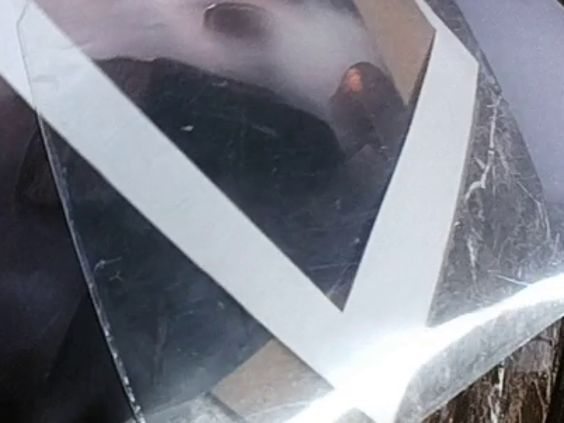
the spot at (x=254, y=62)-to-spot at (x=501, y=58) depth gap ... 251 mm
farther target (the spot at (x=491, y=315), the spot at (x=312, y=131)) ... the spot at (x=491, y=315)
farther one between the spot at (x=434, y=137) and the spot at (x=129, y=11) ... the spot at (x=434, y=137)
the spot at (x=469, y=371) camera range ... 252 mm
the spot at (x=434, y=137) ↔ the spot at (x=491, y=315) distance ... 119 mm
